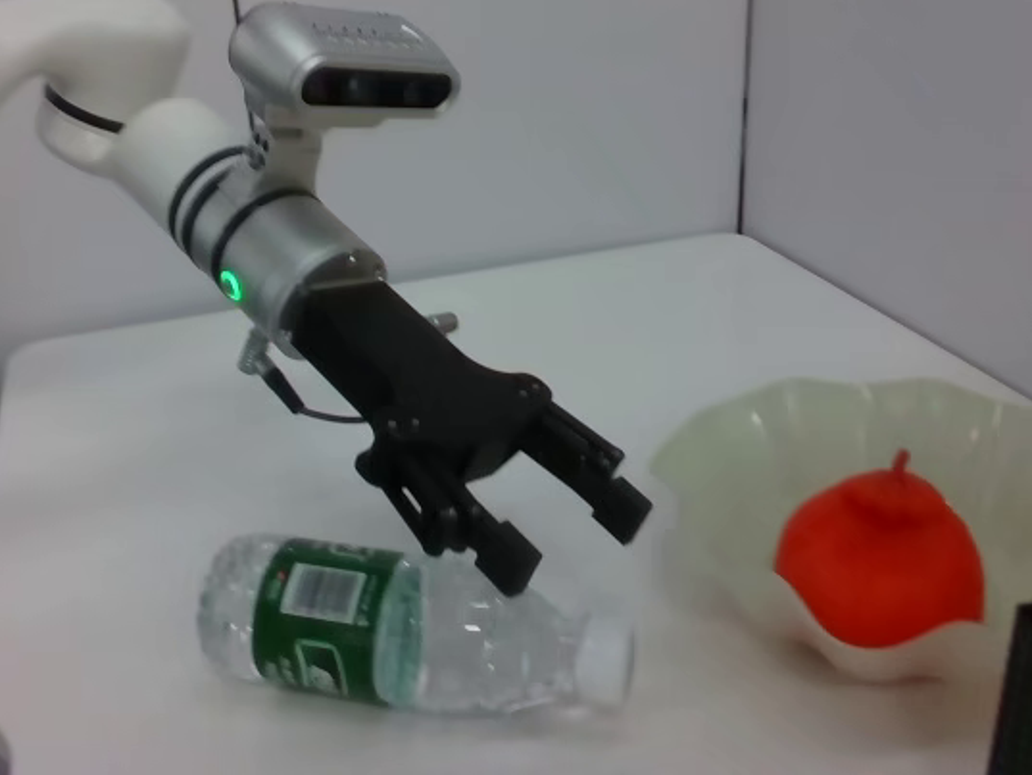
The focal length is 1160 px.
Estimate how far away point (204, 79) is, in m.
0.84
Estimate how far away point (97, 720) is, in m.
0.49
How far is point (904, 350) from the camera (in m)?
0.77
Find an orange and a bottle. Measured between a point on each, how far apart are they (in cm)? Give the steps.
Orange: at (883, 552), depth: about 47.5 cm
Bottle: at (393, 629), depth: about 46.1 cm
Gap in the image plane: about 20.0 cm
Depth gap = 47.5 - 46.1 = 1.4 cm
Total distance = sqrt(gap in the image plane^2 + depth gap^2) = sqrt(20.0^2 + 1.4^2) = 20.0 cm
